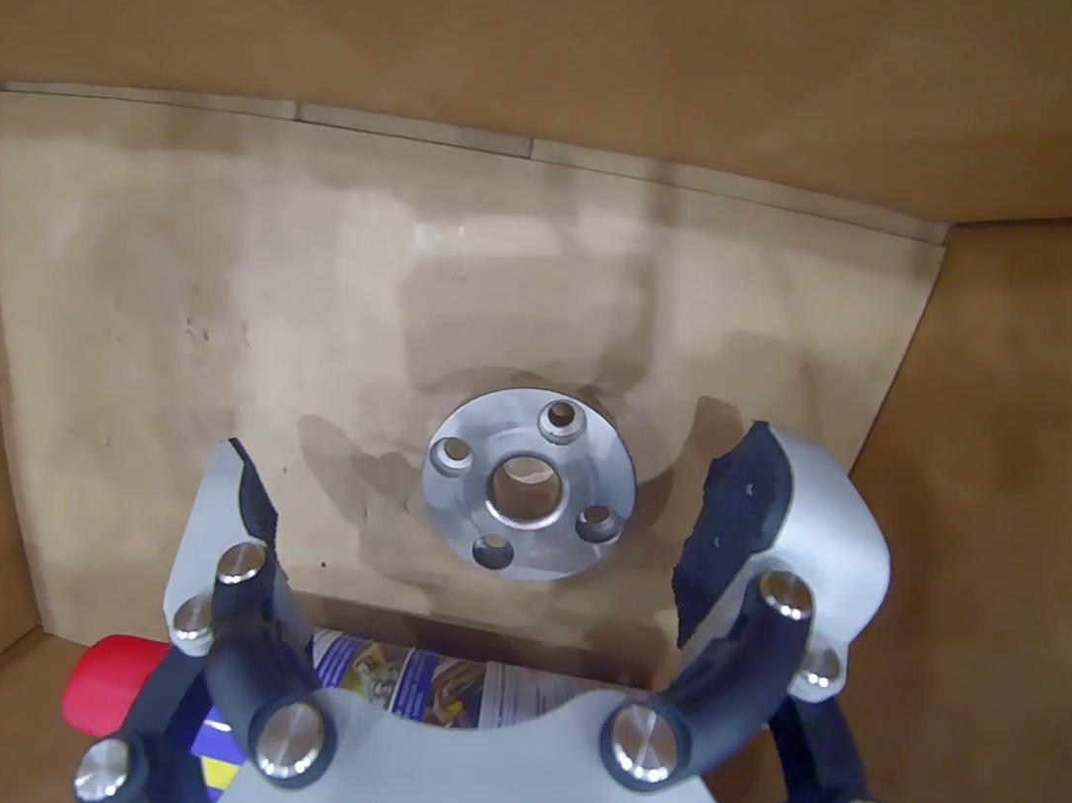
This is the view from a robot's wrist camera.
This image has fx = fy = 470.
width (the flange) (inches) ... 2
